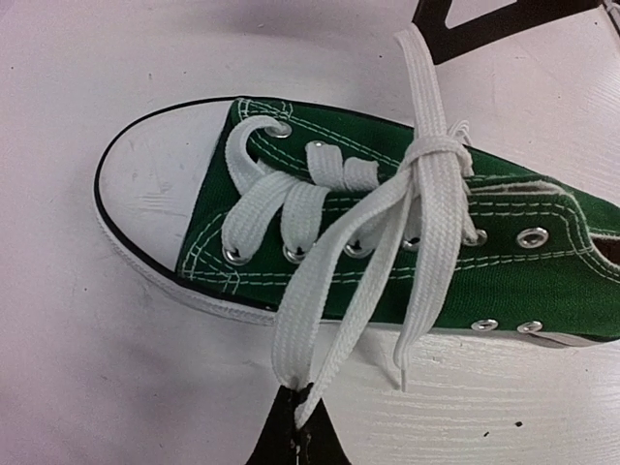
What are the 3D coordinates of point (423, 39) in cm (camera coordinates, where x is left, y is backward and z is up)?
(-4.6, -10.5, 7.0)

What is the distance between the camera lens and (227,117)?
0.376 ft

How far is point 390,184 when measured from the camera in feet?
0.26

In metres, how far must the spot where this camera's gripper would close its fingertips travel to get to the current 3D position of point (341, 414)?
0.04

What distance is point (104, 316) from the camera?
0.14 m

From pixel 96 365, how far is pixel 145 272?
0.07 meters

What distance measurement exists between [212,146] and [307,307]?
6.6 centimetres

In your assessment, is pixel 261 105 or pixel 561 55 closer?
pixel 261 105

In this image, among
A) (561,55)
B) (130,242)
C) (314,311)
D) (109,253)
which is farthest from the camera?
(561,55)

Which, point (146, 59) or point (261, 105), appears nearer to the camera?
point (261, 105)

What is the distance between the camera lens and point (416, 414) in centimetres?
11.7

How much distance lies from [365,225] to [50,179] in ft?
0.61

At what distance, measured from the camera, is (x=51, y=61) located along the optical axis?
0.637 feet

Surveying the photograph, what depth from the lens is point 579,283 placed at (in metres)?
0.08

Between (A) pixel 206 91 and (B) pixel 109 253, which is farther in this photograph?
(A) pixel 206 91

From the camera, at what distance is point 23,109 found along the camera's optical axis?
18.2 centimetres

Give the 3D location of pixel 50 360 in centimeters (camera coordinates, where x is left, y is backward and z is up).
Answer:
(13.4, -13.0, -7.2)

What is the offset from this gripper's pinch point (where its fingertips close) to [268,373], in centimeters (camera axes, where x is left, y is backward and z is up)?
(1.4, -3.3, -0.9)

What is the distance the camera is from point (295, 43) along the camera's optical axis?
0.17 m

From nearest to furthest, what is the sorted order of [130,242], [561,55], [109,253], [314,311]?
1. [314,311]
2. [130,242]
3. [109,253]
4. [561,55]

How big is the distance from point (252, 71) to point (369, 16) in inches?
3.36

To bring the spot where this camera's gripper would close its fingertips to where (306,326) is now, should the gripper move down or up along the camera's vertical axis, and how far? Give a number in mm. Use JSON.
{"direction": "up", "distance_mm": 28}

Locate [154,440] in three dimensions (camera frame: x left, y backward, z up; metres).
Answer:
(0.067, -0.119, -0.098)

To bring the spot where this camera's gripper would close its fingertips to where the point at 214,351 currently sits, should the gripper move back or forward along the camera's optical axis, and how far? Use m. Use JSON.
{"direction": "forward", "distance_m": 0.036}

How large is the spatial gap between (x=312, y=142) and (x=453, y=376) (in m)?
0.11

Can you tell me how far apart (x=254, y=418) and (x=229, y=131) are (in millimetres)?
115

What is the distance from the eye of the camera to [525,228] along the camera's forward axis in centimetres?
7.5
